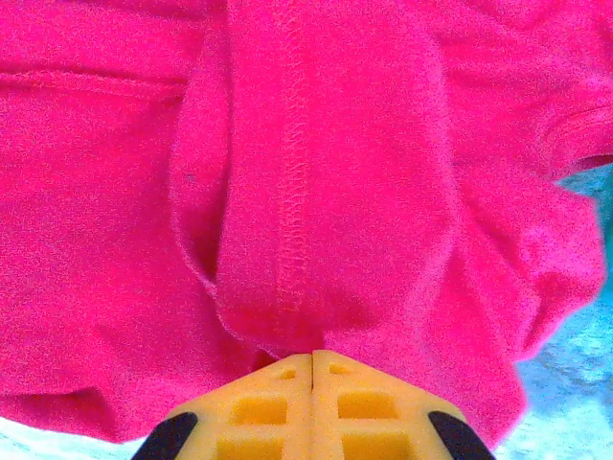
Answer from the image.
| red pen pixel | not in view |
| t-shirt position in the image | column 115, row 192 |
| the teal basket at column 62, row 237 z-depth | can't see any teal basket |
